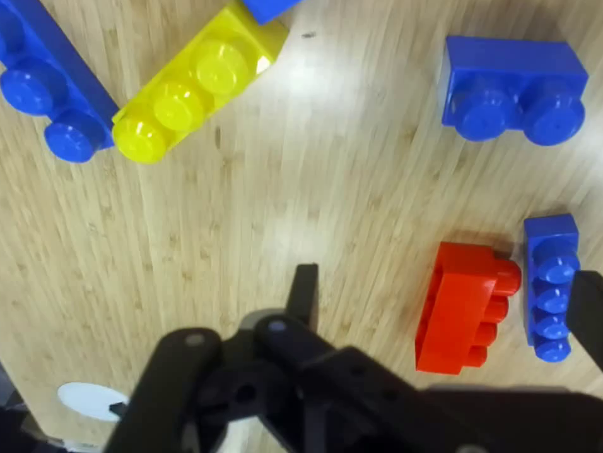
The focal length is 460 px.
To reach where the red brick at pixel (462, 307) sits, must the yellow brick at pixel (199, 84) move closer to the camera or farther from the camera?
farther
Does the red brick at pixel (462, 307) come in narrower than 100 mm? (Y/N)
Y
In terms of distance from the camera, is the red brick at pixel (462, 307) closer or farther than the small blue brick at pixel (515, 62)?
farther
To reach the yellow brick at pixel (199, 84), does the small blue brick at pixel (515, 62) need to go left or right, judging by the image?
left
